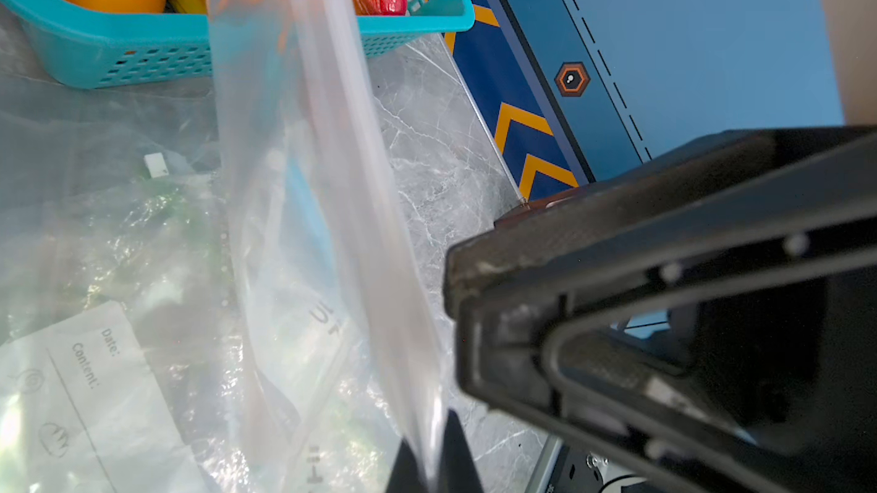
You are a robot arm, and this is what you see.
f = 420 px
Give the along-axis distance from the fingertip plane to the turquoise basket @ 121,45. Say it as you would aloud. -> eleven centimetres
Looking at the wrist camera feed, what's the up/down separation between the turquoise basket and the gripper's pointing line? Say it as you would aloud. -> up six centimetres
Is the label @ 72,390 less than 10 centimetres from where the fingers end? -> no
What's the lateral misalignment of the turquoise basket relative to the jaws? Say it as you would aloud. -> left thirteen centimetres
